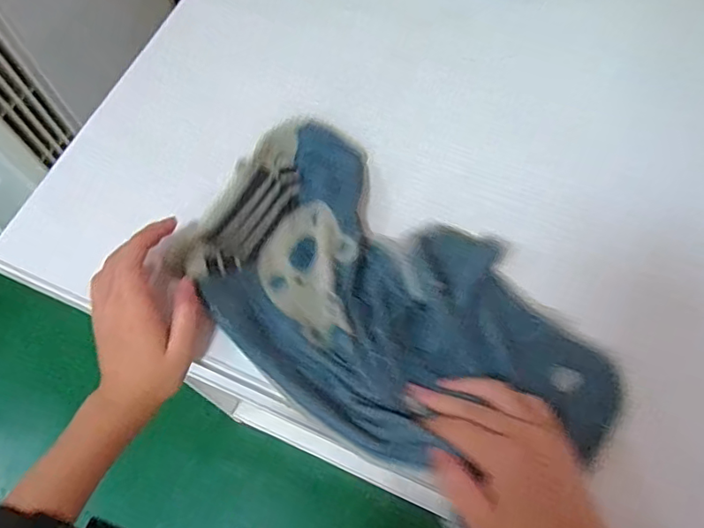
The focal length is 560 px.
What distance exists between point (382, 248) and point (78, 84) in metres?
0.644

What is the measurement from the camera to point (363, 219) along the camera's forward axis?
0.432 meters

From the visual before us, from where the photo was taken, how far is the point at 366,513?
45.93 inches

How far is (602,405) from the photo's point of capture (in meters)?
0.370

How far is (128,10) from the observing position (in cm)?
83.5

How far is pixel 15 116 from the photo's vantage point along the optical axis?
2.471 ft

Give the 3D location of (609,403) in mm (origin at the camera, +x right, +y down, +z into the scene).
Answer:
(167, 90, 371)

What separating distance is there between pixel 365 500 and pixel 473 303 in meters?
0.911

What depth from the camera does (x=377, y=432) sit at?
0.357m

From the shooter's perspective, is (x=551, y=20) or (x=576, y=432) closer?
(x=576, y=432)

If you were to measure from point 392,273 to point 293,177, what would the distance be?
127mm

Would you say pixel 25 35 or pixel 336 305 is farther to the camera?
pixel 25 35

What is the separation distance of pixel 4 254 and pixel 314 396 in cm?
30.1

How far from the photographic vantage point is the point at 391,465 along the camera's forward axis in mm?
348

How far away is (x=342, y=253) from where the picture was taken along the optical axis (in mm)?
412

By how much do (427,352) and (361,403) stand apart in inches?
2.21

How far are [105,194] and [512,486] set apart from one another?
17.08 inches

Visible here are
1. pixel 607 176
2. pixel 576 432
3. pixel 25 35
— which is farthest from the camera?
pixel 25 35

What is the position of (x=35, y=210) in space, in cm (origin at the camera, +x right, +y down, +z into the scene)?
(-27.4, -4.6, 47.8)

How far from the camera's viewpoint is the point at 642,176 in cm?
46.3

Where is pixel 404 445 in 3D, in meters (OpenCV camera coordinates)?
(0.032, 0.111, 0.346)

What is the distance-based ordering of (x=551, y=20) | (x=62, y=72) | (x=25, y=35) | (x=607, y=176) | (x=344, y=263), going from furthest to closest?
1. (x=62, y=72)
2. (x=25, y=35)
3. (x=551, y=20)
4. (x=607, y=176)
5. (x=344, y=263)

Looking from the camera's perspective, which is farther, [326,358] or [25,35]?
[25,35]
